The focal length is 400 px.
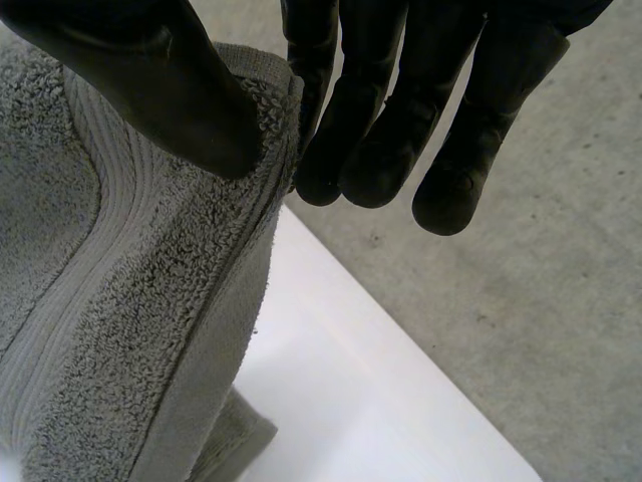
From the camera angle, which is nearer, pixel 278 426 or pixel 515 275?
pixel 278 426

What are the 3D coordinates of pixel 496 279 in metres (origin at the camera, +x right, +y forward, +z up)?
(0.261, 0.575, -0.061)

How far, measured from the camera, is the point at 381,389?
0.516 meters

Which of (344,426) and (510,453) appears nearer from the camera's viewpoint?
(344,426)

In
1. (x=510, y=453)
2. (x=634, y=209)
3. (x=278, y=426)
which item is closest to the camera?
(x=278, y=426)

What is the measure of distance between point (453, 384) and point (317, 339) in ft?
0.831

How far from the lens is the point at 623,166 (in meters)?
0.488

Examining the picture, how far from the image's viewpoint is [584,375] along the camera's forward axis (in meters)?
0.531

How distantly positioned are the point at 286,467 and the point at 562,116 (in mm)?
534

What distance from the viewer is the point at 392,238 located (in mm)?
647

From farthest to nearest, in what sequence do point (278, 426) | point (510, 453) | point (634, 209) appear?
1. point (510, 453)
2. point (634, 209)
3. point (278, 426)

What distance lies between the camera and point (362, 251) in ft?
2.217

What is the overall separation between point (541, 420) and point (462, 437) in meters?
0.131

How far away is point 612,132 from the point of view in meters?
0.491

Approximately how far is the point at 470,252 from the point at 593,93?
0.837ft

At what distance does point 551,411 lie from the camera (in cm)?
55.6

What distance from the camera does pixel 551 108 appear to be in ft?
1.709

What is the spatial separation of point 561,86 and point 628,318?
312 millimetres

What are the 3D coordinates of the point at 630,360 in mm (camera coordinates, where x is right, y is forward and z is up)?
(403, 504, -159)

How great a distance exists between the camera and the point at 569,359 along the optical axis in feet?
1.766

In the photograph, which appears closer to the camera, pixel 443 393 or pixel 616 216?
pixel 616 216

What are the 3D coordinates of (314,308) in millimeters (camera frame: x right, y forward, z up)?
(-4, 568, -102)

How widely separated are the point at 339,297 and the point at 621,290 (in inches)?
14.76
